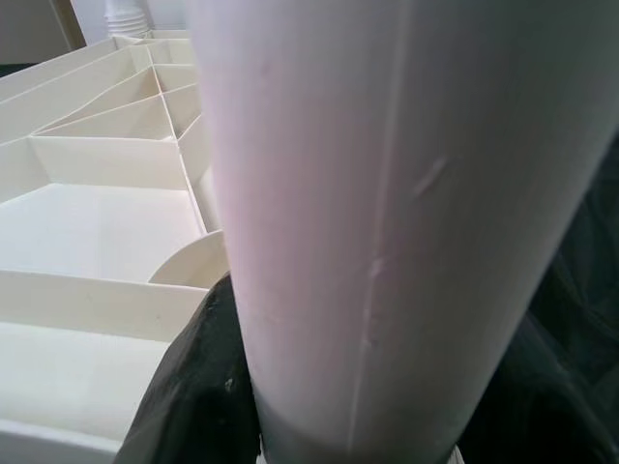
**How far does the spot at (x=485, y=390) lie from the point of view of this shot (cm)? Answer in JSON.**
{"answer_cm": 5.7}

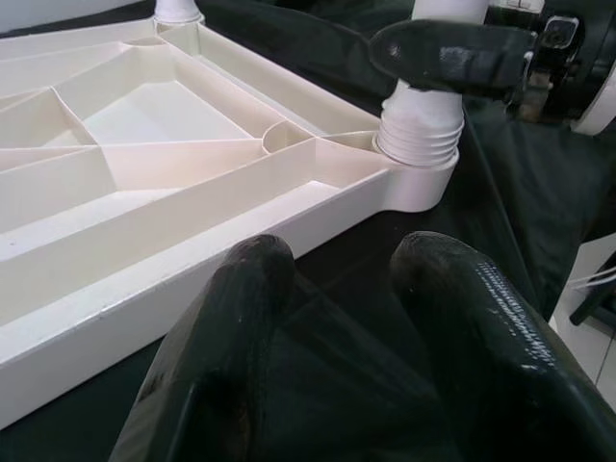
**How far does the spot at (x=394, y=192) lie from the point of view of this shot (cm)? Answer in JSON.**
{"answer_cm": 21.4}

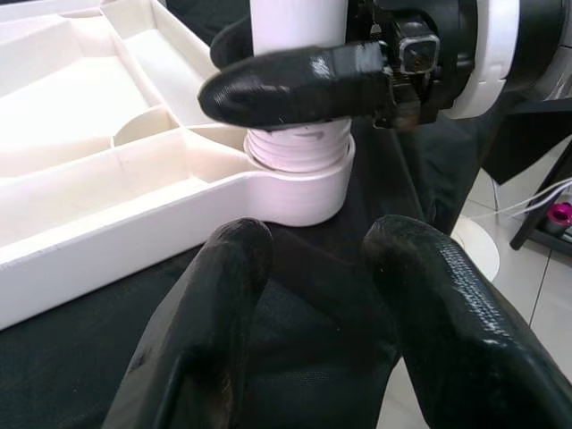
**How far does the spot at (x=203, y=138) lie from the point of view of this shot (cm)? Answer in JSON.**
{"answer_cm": 12.2}

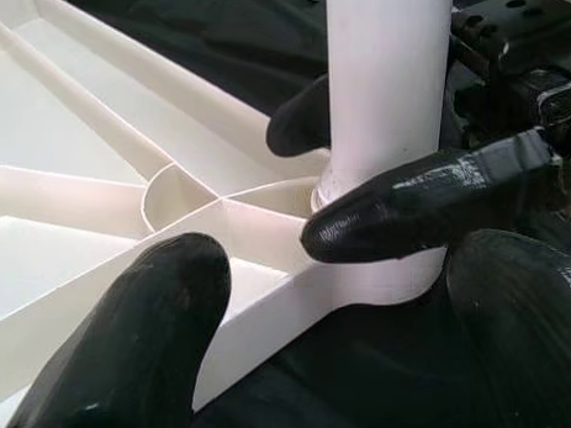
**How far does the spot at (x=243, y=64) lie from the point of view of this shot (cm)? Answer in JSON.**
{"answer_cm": 34.7}

